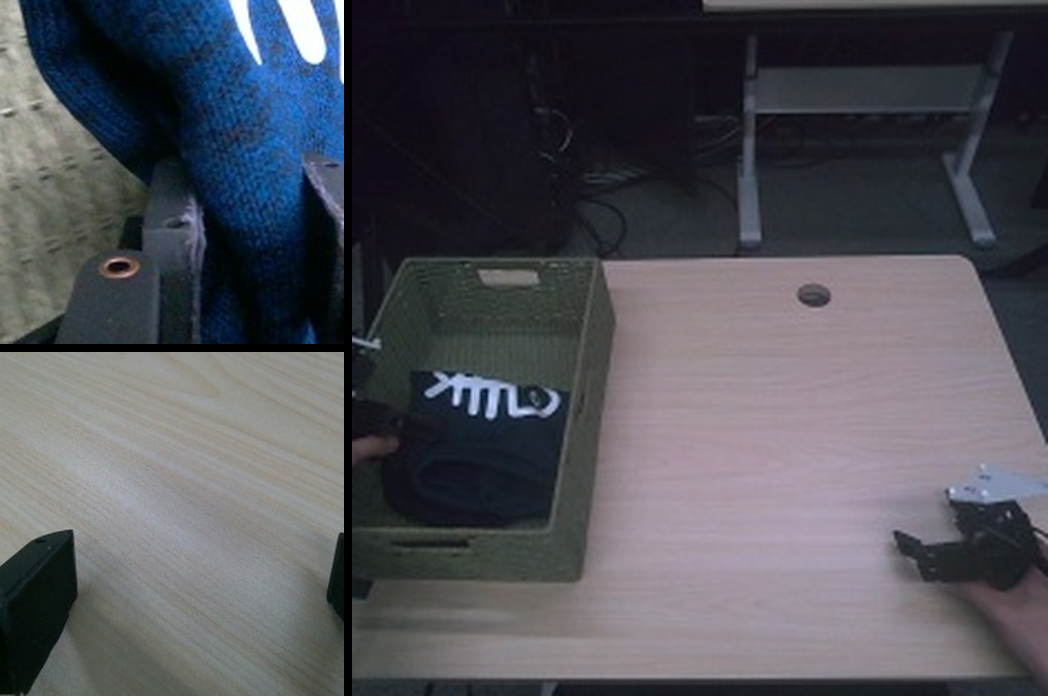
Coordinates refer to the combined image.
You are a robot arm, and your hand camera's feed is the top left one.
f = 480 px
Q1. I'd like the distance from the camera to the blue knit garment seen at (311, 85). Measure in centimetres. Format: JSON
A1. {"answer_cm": 11.5}

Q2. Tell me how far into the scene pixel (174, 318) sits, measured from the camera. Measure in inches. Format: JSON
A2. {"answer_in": 3.1}

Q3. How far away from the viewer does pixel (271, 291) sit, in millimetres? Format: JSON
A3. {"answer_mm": 88}

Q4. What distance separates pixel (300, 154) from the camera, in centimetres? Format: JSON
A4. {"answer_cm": 9.1}

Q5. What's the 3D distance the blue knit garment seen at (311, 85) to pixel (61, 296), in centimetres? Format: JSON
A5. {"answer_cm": 11.6}

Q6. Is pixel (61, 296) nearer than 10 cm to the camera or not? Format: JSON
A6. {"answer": false}

